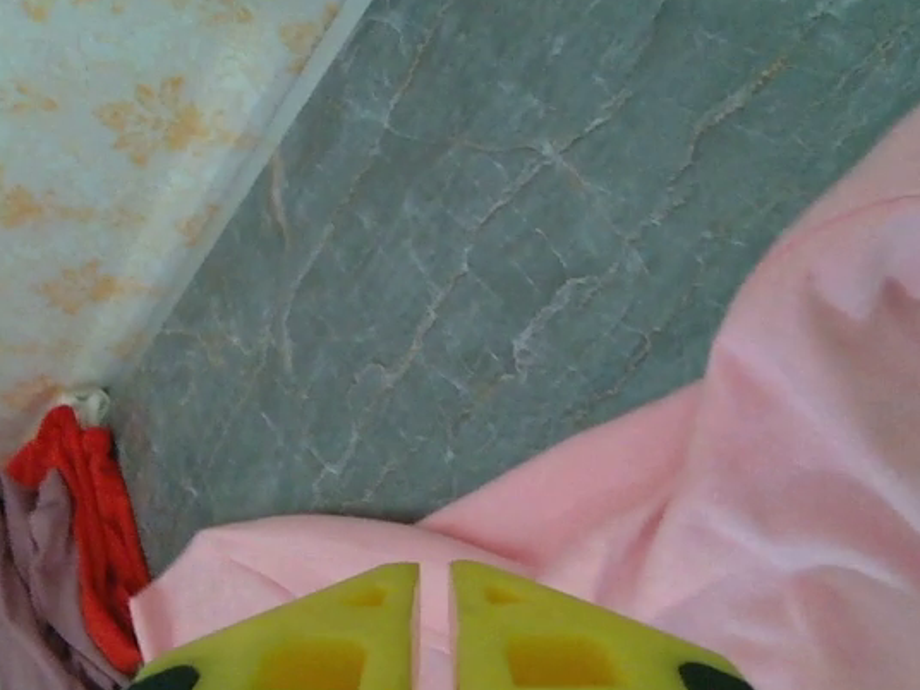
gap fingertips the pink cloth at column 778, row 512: 0.113 m
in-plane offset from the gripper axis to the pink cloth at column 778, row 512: 0.086 m to the right and 0.039 m down
